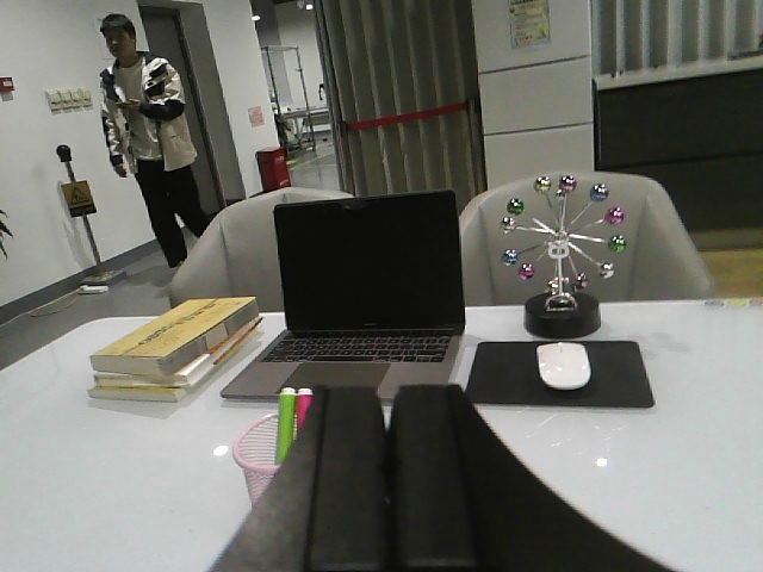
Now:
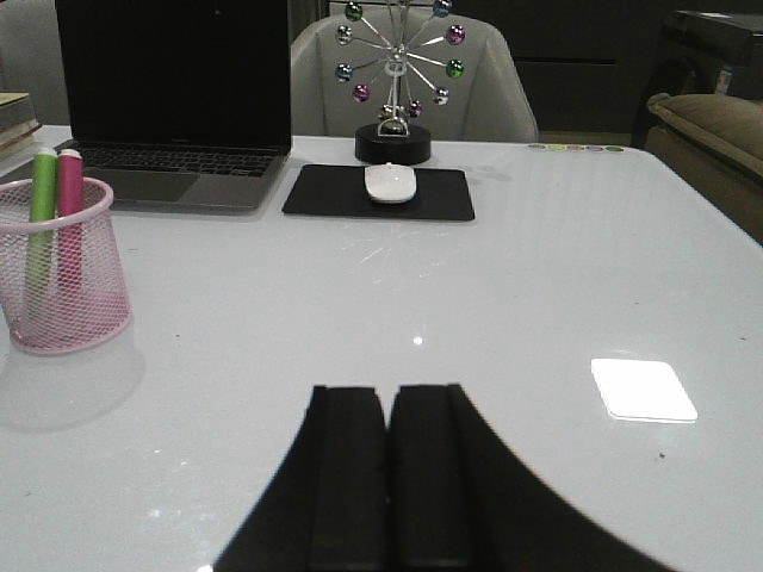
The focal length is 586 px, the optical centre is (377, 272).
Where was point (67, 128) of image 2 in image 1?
[281, 316]
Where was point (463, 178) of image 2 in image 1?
[637, 351]
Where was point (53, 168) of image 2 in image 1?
[293, 406]
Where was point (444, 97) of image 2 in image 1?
[608, 271]
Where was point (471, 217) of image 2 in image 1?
[651, 403]
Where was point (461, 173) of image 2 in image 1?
[635, 345]
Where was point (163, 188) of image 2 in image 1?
[362, 380]
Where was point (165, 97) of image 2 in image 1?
[357, 290]
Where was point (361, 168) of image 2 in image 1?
[533, 346]
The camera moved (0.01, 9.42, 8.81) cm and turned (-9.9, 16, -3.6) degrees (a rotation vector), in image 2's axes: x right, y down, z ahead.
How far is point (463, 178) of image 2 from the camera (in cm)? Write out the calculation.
Same point in image 1: (637, 351)
Lens distortion: small
Without the rotation = (637, 351) rotated by (9.9, -16, 3.6) degrees = (455, 256)
Parallax in y = 256 - 178 = 78 px
Pixels from centre = 256 - 272 = -16 px
Depth = (focal length * move down - pixels from centre * move ahead) / parallax = (586 * 9.42 - (-16) * 8.81) / 78 = (5520.12 - (-140.96)) / 78 = 5661.08 / 78 = 72.6 cm
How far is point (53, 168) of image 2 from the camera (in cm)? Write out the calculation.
Same point in image 1: (293, 406)
Lens distortion: small
Without the rotation = (293, 406) rotated by (9.9, -16, 3.6) degrees = (112, 298)
Parallax in y = 298 - 168 = 130 px
Pixels from centre = 298 - 272 = 26 px
Depth = (focal length * move down - pixels from centre * move ahead) / parallax = (586 * 9.42 - 26 * 8.81) / 130 = (5520.12 - 229.06) / 130 = 5291.06 / 130 = 40.7 cm
